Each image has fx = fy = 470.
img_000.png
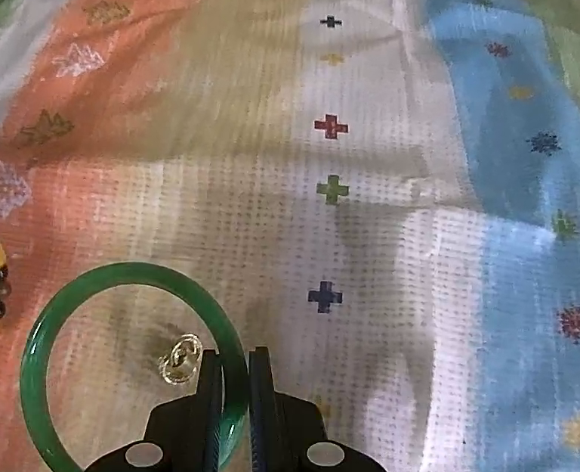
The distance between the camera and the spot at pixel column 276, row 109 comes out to 0.282 m.
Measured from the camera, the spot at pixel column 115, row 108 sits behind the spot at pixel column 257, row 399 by 0.188 m.
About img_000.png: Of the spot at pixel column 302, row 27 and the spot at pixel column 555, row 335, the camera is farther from the spot at pixel column 302, row 27.
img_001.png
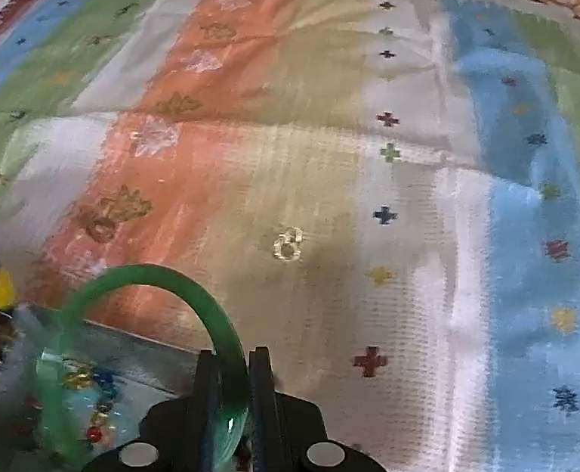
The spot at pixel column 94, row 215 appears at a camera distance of 0.326 m.
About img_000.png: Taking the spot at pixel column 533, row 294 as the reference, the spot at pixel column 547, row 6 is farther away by 0.162 m.
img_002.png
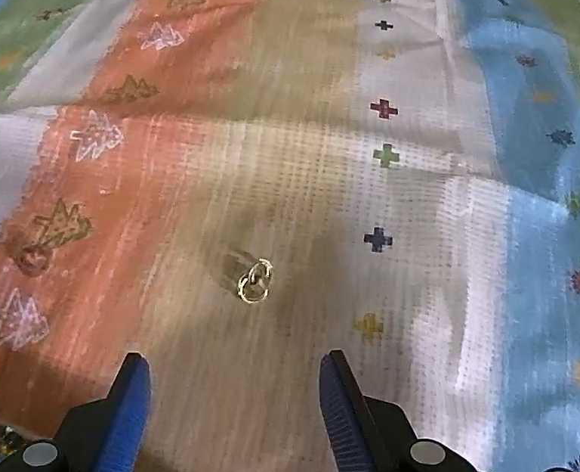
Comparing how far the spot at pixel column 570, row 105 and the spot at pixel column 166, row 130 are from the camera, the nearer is the spot at pixel column 166, row 130.
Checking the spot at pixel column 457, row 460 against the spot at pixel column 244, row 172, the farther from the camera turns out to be the spot at pixel column 244, row 172.
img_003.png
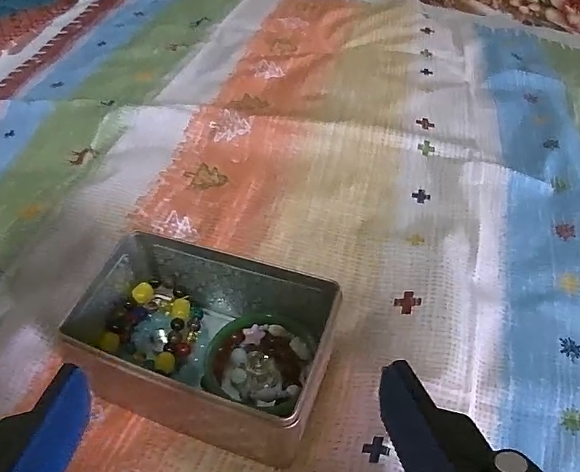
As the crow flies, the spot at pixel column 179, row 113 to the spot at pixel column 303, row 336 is 0.284 m.
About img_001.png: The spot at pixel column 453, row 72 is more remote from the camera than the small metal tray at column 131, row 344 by 0.244 m.
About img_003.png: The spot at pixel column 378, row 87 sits 0.509 m from the camera.
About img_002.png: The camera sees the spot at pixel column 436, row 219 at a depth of 0.264 m.
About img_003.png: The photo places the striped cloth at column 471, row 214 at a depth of 0.377 m.
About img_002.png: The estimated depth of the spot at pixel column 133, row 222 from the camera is 0.269 m.
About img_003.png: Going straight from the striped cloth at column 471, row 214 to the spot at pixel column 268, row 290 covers 0.201 m.
